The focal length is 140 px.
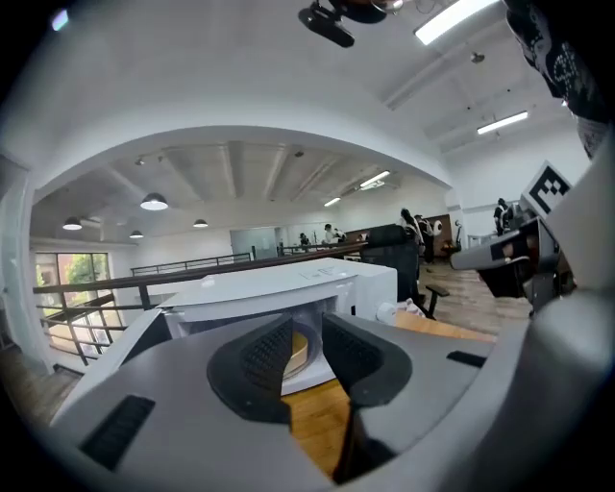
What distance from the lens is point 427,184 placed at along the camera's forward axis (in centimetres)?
380.3

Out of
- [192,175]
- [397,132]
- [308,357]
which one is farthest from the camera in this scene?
[192,175]

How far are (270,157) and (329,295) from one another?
433.1 cm

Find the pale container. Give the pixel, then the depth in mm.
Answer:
(299,351), 265 mm

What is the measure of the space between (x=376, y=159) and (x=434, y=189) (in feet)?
11.848

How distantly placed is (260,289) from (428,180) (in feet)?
12.720

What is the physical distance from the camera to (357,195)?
5.217 meters

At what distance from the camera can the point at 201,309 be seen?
171mm

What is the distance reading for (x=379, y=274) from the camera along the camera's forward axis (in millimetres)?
248

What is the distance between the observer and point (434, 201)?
360.7cm

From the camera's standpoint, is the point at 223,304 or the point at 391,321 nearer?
the point at 223,304

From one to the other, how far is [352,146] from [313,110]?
59.5 centimetres

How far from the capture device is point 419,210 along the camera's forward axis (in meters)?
4.017

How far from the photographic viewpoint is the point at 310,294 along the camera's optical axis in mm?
231

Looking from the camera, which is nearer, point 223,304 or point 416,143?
point 223,304

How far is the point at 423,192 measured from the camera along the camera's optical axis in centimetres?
392.0

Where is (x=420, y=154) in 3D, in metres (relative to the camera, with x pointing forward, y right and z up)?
(2.147, 2.236, 1.767)

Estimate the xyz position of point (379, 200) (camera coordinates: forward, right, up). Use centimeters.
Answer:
(485.4, 263.2, 158.4)
